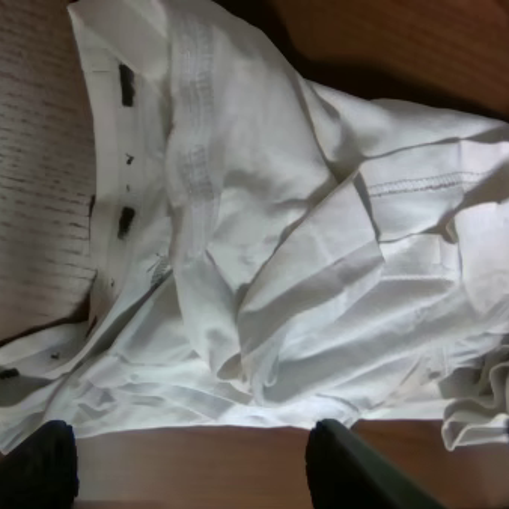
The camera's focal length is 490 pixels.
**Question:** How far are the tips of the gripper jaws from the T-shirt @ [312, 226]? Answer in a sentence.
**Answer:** It measures 11cm.

